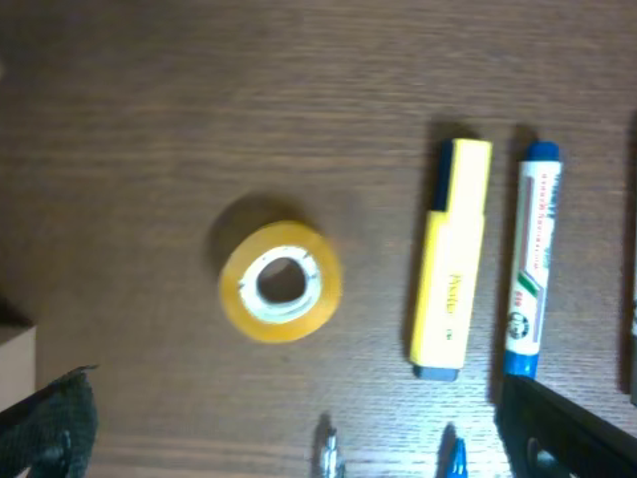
Suppose the gripper picks items starting from the bottom of the frame and working up. Which of the tape roll seen at (x=275, y=323) or the yellow highlighter seen at (x=455, y=217) does it pick first?

The tape roll

If you traced a finger across the picture starting from its right side, would it hit the tape roll seen at (x=275, y=323) after the blue marker seen at (x=540, y=167)?

Yes

Which way must the camera pan, left or right, for the blue marker seen at (x=540, y=167) to leave the frame without ever passing the middle?

Left

Which side of the yellow highlighter seen at (x=455, y=217) needs a block so the tape roll seen at (x=275, y=323) can't slide sideways into it, right or left, from the camera's view?

Left

